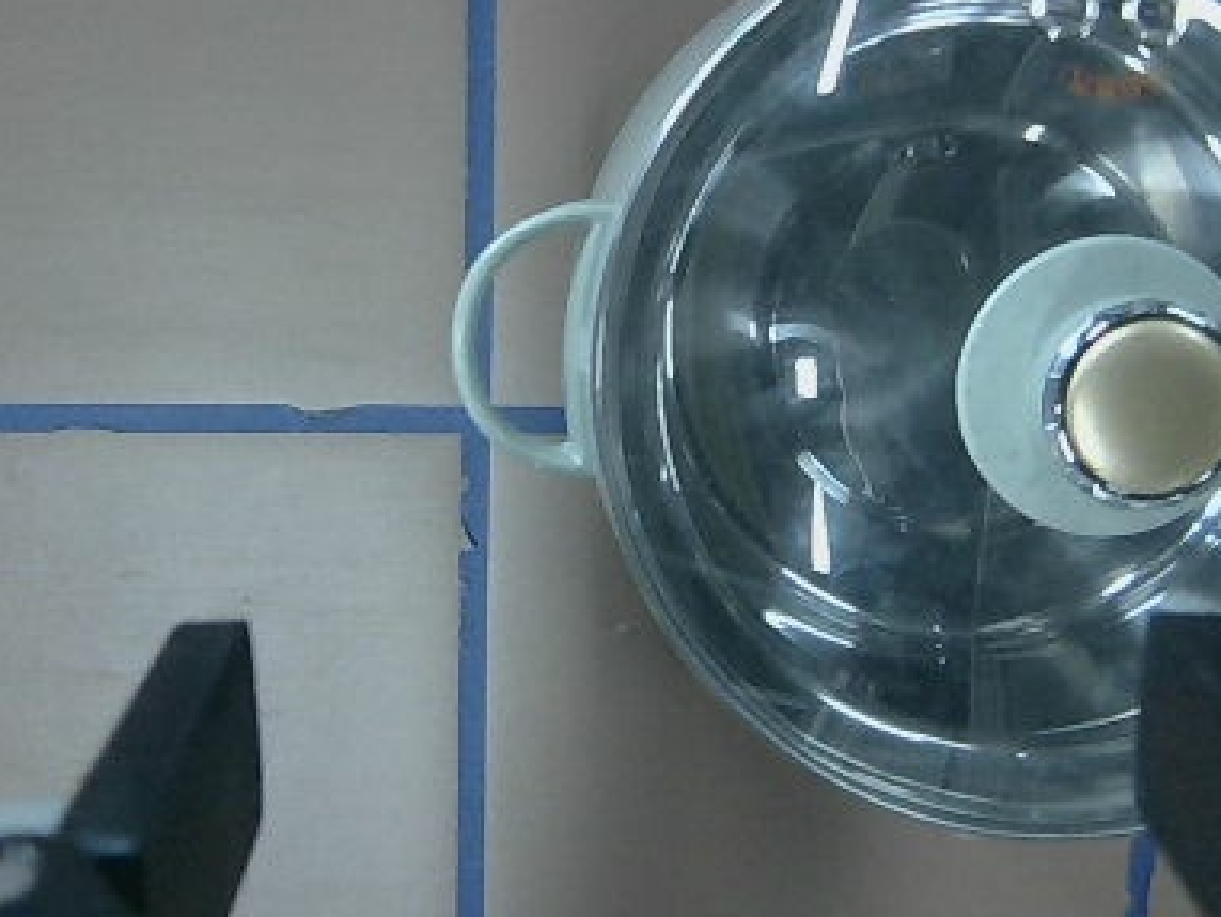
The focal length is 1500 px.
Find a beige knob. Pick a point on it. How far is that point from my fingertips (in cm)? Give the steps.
Where the fingertips would meet: at (695, 660), depth: about 15.9 cm
Beige knob: at (1155, 395), depth: about 31.2 cm
Ahead = object depth - fingertip depth = 31.2 - 15.9 = 15.3 cm
Right of the fingertips: about 10.7 cm
Down from the fingertips: about -1.8 cm
Straight-line distance = sqrt(ahead^2 + right^2 + down^2) = sqrt(15.3^2 + 10.7^2 + (-1.8)^2) = 18.8 cm
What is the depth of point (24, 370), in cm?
50.0
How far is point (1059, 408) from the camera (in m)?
0.315
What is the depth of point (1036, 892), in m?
0.524
